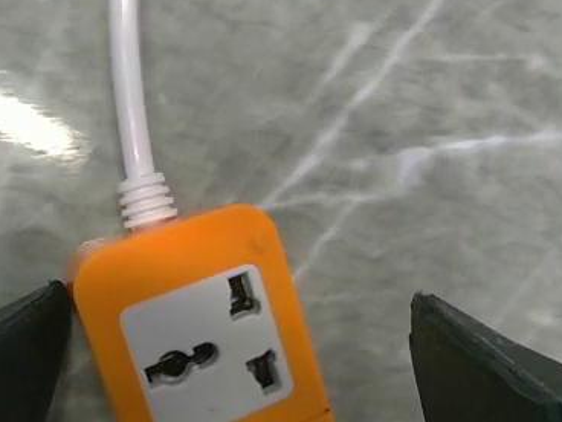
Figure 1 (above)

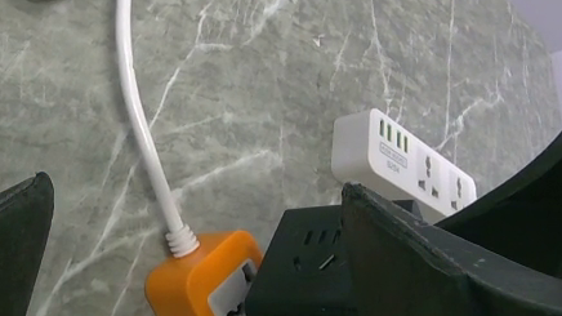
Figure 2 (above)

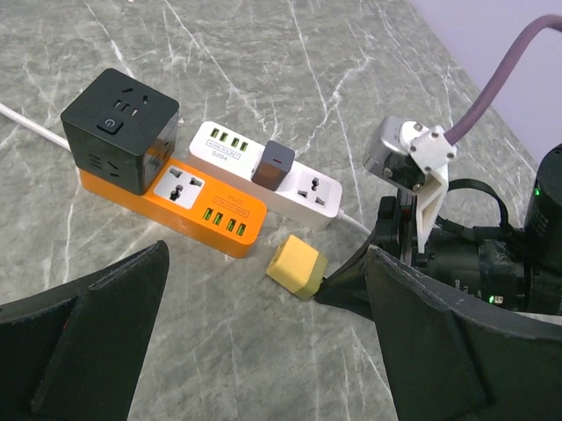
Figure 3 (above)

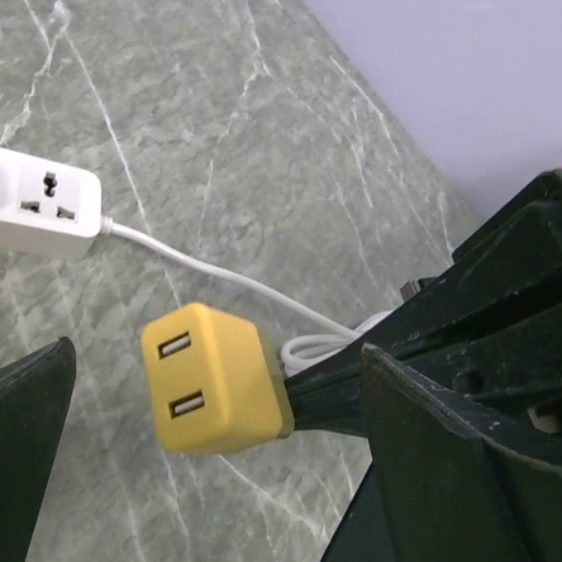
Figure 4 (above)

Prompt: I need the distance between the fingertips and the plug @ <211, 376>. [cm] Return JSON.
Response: {"value_cm": 1.4}

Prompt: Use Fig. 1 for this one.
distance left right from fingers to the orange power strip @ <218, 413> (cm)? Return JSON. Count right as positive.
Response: {"right_cm": -0.3}

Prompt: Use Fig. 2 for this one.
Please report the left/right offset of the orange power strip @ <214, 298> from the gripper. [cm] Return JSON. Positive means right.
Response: {"right_cm": 0.6}

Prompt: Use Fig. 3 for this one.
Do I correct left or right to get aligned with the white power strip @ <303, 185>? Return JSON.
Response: {"value": "right"}

